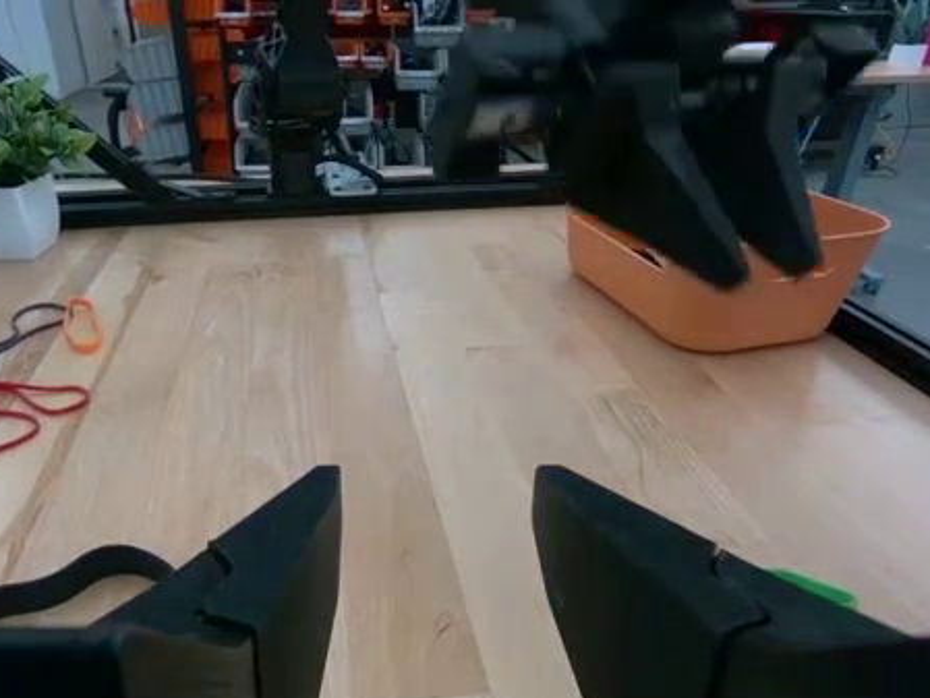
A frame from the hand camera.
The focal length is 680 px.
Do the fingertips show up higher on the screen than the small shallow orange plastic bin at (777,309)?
No
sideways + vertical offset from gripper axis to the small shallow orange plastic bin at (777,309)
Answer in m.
0.239 metres right and 0.050 metres down
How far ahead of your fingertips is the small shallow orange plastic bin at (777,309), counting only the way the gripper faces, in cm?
About 30.4 centimetres
